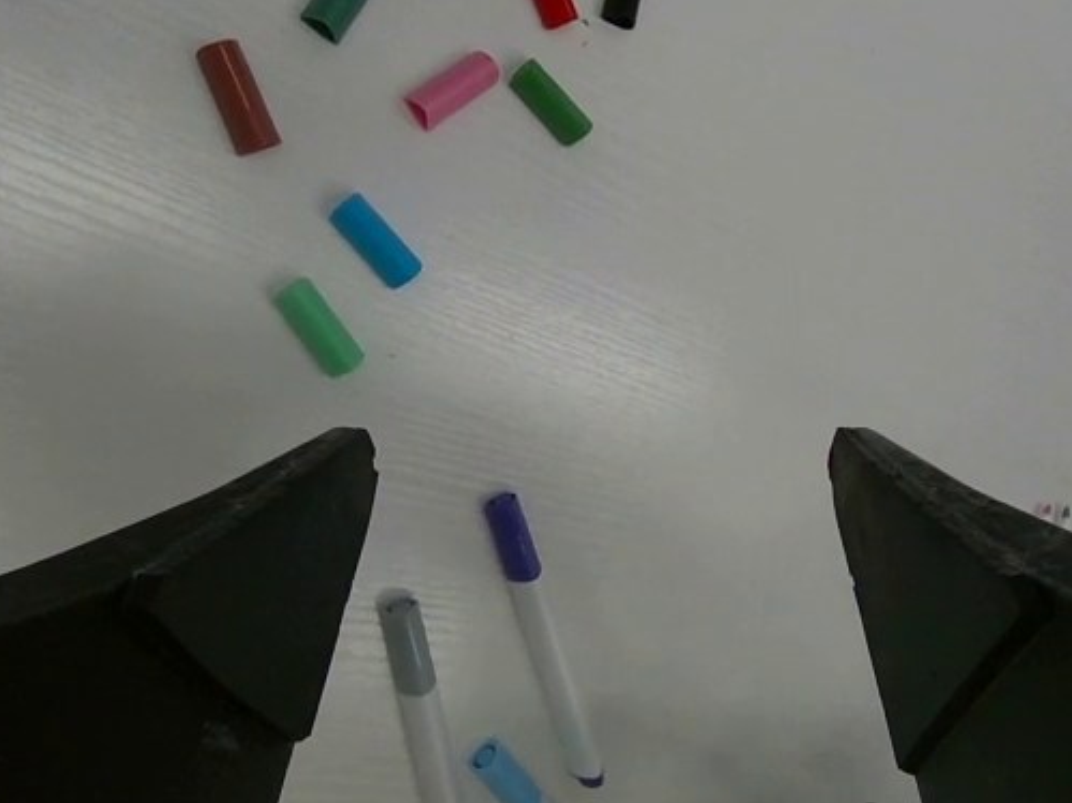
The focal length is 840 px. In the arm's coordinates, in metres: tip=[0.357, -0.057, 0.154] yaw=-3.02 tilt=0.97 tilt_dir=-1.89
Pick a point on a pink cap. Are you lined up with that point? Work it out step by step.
Pink cap: at (471, 76)
Going straight down, the gripper lands at: (382, 386)
Offset right in the image ~ 0.027 m
Offset up in the image ~ 0.099 m
Image right, in the arm's axes = (cos(yaw), sin(yaw)) = (cos(-3.02), sin(-3.02)) = (-0.993, -0.121)
Image up, in the arm's axes = (-sin(yaw), cos(yaw)) = (0.121, -0.993)
Move = offset right * image right + offset up * image up = 0.027 * (-0.993, -0.121) + 0.099 * (0.121, -0.993) = (-0.015, -0.102) m
Target = tip + move = (0.357, -0.057) + (-0.015, -0.102) = (0.342, -0.159) m
Distance to move = sqrt((-0.015)**2 + (-0.102)**2) = 0.103 m
Lined up (within 0.02 m)? 0.103 >= 0.02, so no
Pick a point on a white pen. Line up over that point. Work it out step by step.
White pen: at (505, 516)
Going straight down, the gripper lands at: (382, 386)
Offset right in the image ~ 0.041 m
Offset up in the image ~ -0.046 m
Image right, in the arm's axes = (cos(yaw), sin(yaw)) = (cos(-3.02), sin(-3.02)) = (-0.993, -0.121)
Image up, in the arm's axes = (-sin(yaw), cos(yaw)) = (0.121, -0.993)
Move = offset right * image right + offset up * image up = 0.041 * (-0.993, -0.121) + (-0.046) * (0.121, -0.993) = (-0.046, 0.041) m
Target = tip + move = (0.357, -0.057) + (-0.046, 0.041) = (0.311, -0.016) m
Distance to move = sqrt((-0.046)**2 + 0.041**2) = 0.062 m
Already lined up (within 0.02 m)? 0.062 >= 0.02, so no
